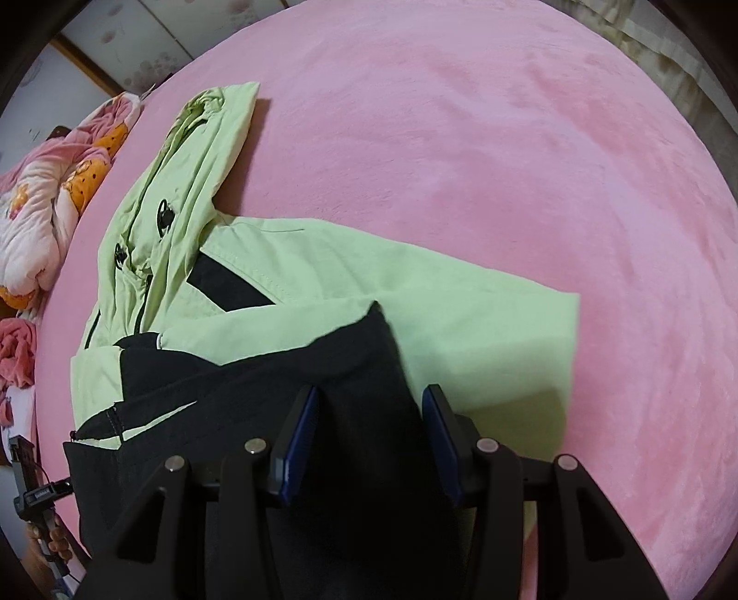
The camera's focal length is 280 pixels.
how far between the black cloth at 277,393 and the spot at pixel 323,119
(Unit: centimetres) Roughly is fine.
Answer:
21cm.
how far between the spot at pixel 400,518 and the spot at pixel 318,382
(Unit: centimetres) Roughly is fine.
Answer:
7cm.
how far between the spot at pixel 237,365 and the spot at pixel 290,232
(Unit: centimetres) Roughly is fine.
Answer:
8cm.
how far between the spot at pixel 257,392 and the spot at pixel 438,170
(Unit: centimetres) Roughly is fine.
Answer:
16cm.
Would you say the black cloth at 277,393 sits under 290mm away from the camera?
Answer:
Yes.
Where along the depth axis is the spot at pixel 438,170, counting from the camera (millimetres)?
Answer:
147mm.
